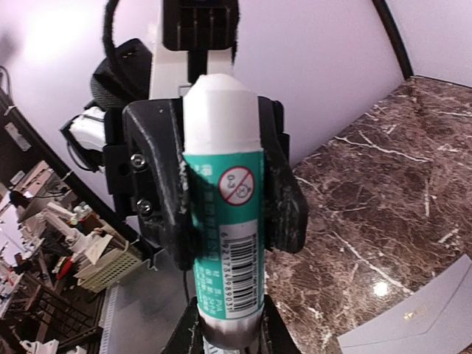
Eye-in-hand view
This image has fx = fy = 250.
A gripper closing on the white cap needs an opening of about 2.1 cm.
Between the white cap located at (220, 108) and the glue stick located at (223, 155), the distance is 1.2 cm.
